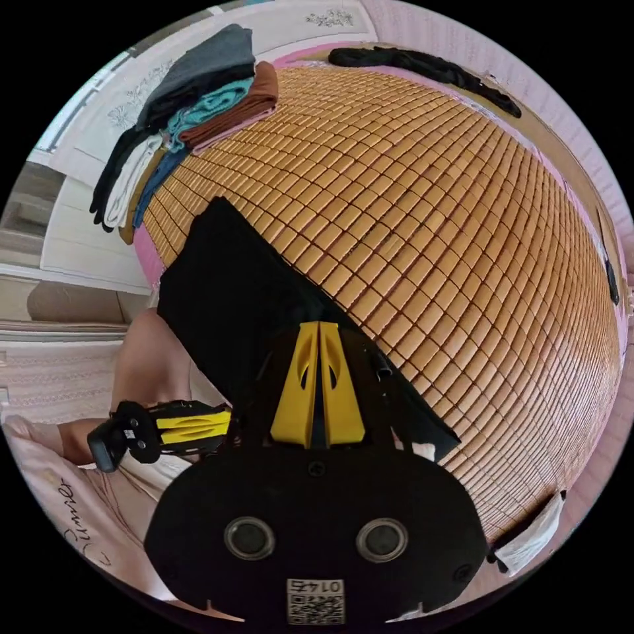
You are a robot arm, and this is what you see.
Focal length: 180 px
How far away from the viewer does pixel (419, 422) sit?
Pixel (419, 422) sits about 19.1 centimeters away.
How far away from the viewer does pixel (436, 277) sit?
Pixel (436, 277) sits about 20.2 centimeters away.
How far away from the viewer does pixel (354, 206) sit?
Pixel (354, 206) sits about 22.9 centimeters away.
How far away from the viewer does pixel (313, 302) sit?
Pixel (313, 302) sits about 23.1 centimeters away.
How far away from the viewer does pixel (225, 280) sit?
Pixel (225, 280) sits about 26.8 centimeters away.
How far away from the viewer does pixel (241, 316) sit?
Pixel (241, 316) sits about 25.8 centimeters away.
